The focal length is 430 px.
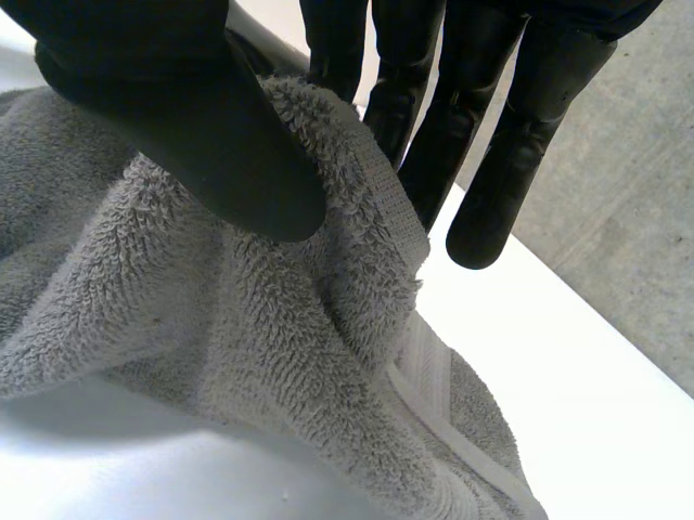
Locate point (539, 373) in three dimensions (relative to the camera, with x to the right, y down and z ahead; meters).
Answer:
(0.205, 0.122, 0.444)

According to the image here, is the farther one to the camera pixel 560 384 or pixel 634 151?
pixel 634 151

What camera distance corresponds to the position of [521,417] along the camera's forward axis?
37.7 centimetres

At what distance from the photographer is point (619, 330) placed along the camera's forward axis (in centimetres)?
64.8

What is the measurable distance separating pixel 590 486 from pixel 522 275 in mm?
338

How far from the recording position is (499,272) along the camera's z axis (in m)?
0.609

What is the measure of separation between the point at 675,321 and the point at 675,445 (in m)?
0.211

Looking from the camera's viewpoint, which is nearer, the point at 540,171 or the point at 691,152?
the point at 691,152

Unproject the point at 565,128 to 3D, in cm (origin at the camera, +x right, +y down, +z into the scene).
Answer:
(36.9, -21.3, 70.4)

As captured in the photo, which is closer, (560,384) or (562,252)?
(560,384)

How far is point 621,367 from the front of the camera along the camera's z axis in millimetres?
549

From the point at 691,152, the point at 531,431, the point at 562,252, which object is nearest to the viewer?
the point at 531,431

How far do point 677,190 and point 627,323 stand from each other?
20.5cm

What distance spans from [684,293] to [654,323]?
2.31 inches

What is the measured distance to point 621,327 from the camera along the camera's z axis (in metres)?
0.647

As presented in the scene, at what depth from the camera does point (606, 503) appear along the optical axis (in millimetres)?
341

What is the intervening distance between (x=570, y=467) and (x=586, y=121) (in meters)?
0.548

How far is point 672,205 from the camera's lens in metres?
0.599

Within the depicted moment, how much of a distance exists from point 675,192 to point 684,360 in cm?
23.6

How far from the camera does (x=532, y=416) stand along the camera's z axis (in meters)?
0.386

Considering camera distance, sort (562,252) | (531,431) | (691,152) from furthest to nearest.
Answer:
1. (562,252)
2. (691,152)
3. (531,431)

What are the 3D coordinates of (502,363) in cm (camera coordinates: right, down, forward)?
(16.0, 10.7, 42.7)

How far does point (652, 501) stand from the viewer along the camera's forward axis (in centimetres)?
36.8
